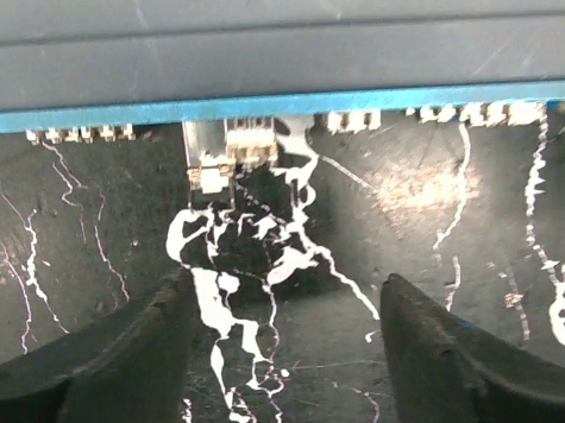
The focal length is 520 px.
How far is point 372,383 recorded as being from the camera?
0.664 feet

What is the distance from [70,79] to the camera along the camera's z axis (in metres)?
0.126

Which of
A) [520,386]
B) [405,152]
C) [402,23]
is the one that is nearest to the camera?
[520,386]

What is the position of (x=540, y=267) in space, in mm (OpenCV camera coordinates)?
(97, 21, 190)

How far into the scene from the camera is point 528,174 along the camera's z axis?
7.09 inches

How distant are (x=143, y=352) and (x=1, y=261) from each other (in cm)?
10.6

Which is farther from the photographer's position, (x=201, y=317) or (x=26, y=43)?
(x=201, y=317)

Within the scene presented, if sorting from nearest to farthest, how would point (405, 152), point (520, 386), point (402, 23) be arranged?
1. point (520, 386)
2. point (402, 23)
3. point (405, 152)

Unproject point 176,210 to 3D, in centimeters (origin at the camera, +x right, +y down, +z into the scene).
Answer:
(-3.7, 0.0, 18.1)

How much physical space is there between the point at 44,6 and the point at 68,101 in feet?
0.072

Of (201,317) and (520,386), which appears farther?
(201,317)

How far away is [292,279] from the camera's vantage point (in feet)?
0.621

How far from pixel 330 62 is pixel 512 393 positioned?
0.286 ft

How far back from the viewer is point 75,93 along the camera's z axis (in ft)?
0.417

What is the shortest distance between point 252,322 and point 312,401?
4.2 centimetres

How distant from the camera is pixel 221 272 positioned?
0.188 metres

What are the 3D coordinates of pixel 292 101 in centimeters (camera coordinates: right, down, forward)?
(0.2, -2.7, 12.8)

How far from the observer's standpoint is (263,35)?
12.4 centimetres

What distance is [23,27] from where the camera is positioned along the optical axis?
0.123 m

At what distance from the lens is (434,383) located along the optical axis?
10.2cm

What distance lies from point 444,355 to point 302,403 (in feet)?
0.404

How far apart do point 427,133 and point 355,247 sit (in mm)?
47
